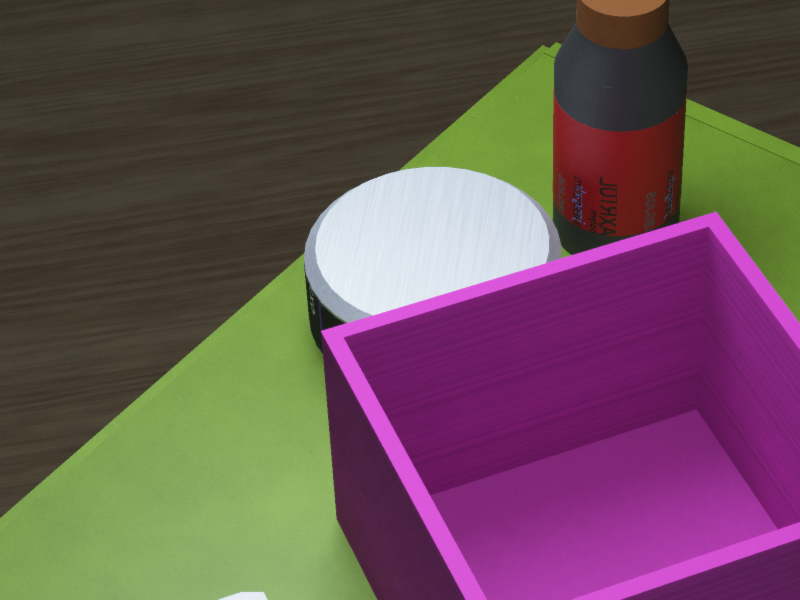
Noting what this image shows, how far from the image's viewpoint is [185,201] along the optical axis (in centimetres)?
256.4

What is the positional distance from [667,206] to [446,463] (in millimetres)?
134

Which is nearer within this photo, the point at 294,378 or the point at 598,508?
the point at 598,508

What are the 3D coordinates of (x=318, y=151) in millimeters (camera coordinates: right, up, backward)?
(-86, 158, -2615)

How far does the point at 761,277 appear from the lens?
723mm

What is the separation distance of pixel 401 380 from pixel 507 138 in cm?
19.1

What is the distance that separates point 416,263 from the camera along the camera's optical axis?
0.803 m

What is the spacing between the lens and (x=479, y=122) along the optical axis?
2.979 ft

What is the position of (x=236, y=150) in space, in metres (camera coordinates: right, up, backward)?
(-0.174, 0.159, -2.621)

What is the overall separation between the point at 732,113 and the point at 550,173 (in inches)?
70.12

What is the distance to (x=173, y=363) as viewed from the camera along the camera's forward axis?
239.3cm

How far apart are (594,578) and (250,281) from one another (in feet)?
5.718

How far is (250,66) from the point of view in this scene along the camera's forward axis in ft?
8.936

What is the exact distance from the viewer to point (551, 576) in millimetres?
747

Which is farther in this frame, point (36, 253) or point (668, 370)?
point (36, 253)

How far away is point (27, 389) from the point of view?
93.49 inches

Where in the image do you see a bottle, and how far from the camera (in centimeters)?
(617, 124), 80.4 centimeters
